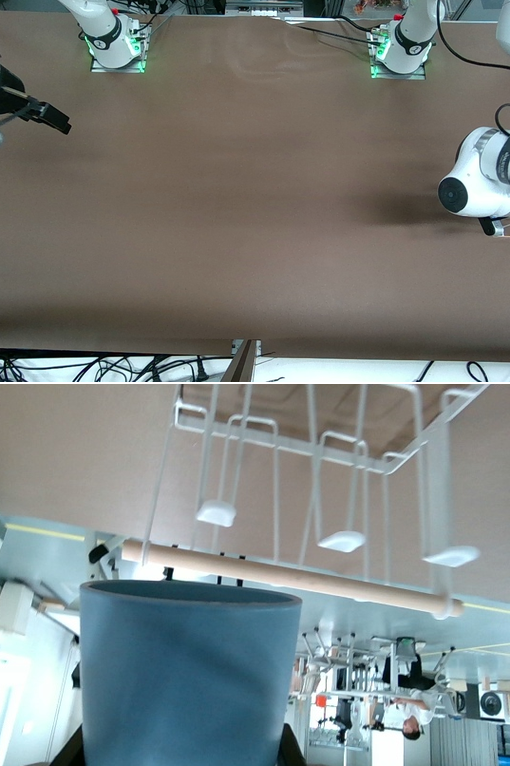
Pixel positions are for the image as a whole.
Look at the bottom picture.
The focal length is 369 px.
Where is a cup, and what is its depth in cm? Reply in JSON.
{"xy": [187, 696], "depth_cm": 9.8}
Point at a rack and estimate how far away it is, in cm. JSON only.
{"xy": [319, 450], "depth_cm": 35.6}
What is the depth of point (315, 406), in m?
0.310
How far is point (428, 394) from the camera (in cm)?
29.2
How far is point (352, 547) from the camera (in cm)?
22.5
